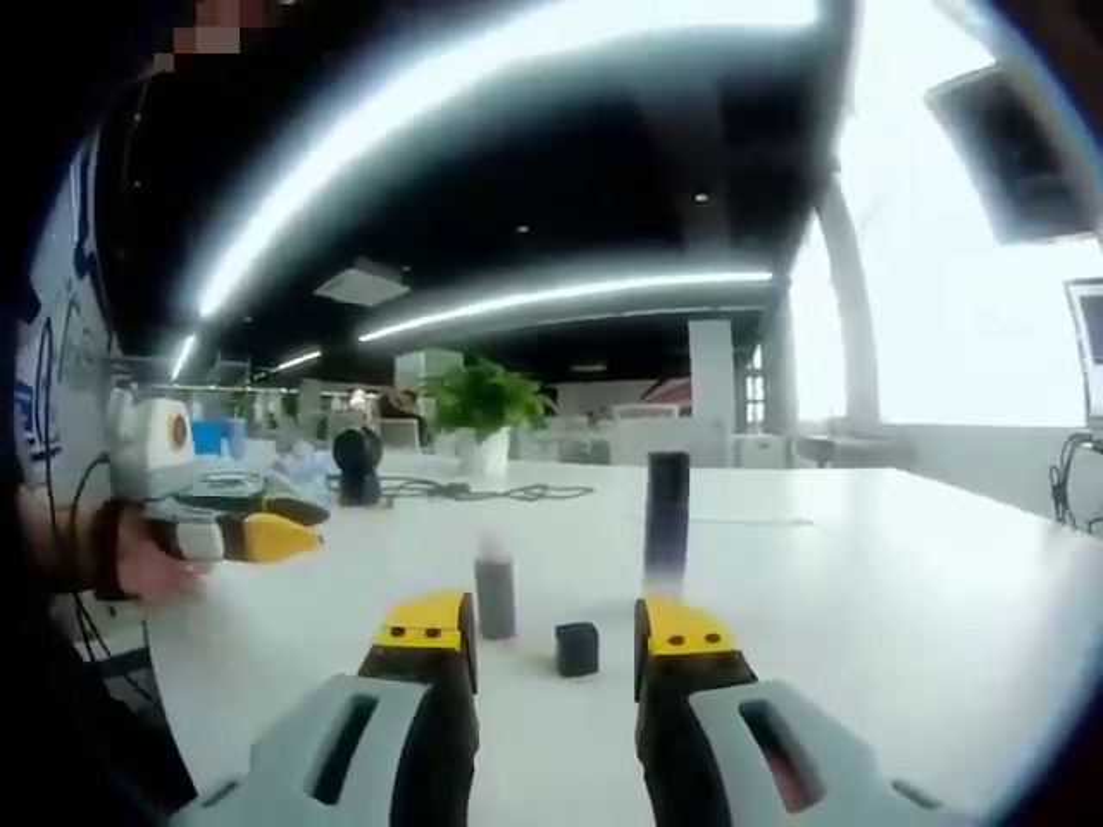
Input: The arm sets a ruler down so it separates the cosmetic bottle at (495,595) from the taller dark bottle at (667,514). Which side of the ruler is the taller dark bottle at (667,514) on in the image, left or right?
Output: right
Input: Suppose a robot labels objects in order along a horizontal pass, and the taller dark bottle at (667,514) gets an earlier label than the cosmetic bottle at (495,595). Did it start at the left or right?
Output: right
